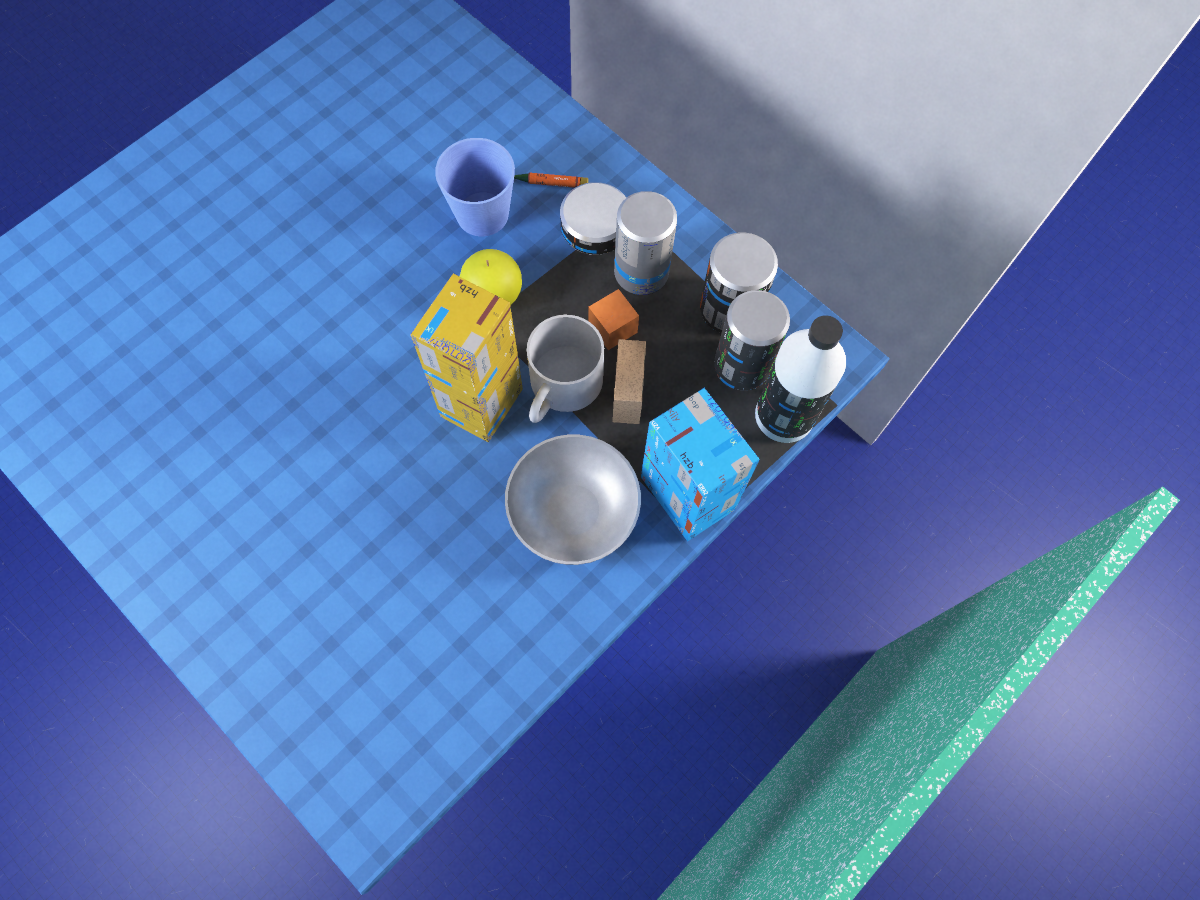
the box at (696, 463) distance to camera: 0.9 meters.
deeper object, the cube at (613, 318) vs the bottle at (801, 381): The cube.
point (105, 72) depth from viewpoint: 2.4 meters.
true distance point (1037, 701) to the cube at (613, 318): 1.3 meters.
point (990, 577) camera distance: 2.0 meters.
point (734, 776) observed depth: 1.8 meters.
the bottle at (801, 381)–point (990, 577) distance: 1.2 meters.
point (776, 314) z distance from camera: 1.0 meters.
